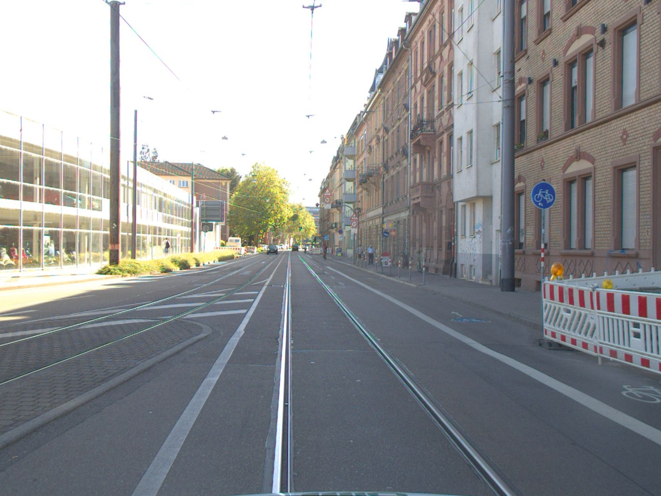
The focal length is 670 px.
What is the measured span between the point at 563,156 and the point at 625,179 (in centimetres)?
350

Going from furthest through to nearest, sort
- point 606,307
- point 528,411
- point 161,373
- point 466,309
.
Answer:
1. point 466,309
2. point 606,307
3. point 161,373
4. point 528,411

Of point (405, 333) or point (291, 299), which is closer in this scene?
point (405, 333)

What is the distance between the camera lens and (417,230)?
42.7 meters

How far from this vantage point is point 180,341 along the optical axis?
10110mm

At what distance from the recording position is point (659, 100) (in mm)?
14842

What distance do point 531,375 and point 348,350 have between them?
2.57m

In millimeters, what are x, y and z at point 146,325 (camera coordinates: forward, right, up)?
(12173, -3361, -1342)

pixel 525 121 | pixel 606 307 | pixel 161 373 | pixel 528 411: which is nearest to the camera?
pixel 528 411

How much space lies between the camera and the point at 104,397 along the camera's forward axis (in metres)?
6.49

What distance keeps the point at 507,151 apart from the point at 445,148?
13.0 m

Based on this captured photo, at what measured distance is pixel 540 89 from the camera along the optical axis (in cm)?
2206

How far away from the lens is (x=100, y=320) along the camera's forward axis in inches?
496

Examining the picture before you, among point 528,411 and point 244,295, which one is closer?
point 528,411

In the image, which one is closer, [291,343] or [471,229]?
[291,343]

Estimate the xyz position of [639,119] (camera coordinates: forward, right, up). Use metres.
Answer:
(15.66, 7.21, 2.85)

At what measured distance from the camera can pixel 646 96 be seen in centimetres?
1537

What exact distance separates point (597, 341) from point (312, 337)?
4341 millimetres

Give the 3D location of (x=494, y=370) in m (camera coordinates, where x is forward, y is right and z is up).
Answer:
(8.45, 2.06, -1.47)

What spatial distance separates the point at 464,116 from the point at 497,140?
2605mm

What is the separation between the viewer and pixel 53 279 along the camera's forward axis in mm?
26417

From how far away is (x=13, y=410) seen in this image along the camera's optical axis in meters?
5.92

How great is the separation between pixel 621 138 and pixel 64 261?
95.0 ft
